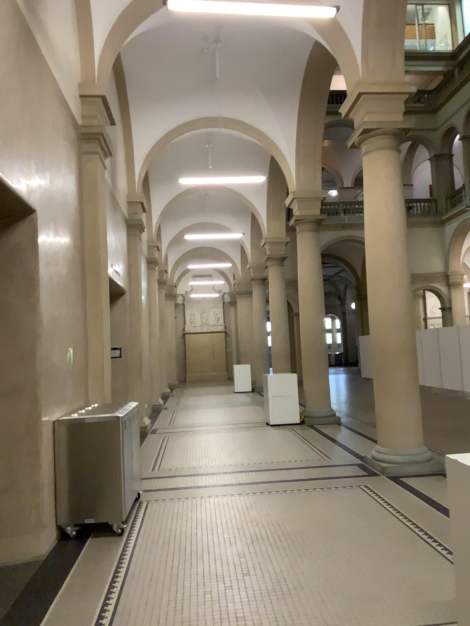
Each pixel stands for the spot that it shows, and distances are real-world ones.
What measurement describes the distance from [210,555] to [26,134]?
3.42 metres

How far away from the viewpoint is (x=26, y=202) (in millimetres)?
4023

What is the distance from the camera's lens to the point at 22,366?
13.3 ft

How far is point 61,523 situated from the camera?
433 cm

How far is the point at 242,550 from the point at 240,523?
1.80ft

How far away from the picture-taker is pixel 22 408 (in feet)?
13.4

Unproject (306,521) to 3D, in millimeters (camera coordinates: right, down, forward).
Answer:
(594, 1780, 4418)

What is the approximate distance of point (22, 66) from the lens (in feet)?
12.7

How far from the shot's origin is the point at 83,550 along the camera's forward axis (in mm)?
4027

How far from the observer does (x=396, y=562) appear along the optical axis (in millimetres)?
3541

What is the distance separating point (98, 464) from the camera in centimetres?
444

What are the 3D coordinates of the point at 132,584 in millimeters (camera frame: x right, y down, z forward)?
(-686, 1809, 3445)

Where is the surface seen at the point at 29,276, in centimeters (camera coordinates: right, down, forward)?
(-164, -28, 414)

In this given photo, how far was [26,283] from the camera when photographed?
4129mm

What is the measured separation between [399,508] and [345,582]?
1.52m
